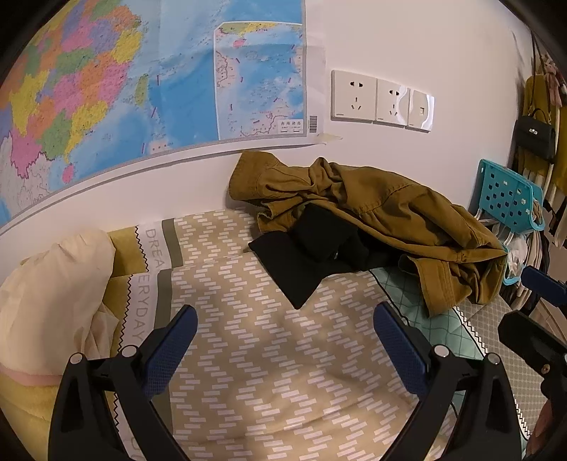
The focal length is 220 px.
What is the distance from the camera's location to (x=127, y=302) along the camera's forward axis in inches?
9.60

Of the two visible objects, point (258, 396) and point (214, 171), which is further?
point (214, 171)

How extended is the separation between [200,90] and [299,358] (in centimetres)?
34.2

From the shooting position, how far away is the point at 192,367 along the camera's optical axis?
18.6 centimetres

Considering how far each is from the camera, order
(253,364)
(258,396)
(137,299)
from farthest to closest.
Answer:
(137,299) → (253,364) → (258,396)

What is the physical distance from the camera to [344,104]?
278 millimetres

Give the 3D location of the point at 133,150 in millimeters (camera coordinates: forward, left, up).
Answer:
(239, 218, 133)

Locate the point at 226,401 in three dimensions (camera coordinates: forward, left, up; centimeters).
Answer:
(16.0, 5.5, -14.8)

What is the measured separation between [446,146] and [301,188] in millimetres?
382

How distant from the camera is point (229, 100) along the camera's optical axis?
0.242m

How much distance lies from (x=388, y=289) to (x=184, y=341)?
258 millimetres

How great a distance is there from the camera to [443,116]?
0.316 metres

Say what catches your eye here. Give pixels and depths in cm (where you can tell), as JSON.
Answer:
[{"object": "patterned bed cover", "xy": [247, 354], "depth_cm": 20.2}, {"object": "colourful map", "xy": [124, 88]}]

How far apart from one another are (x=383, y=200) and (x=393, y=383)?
0.210 meters

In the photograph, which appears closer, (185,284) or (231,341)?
(231,341)

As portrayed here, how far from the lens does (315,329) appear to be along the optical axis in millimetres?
226

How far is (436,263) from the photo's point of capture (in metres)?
0.230

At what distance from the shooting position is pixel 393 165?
362 millimetres
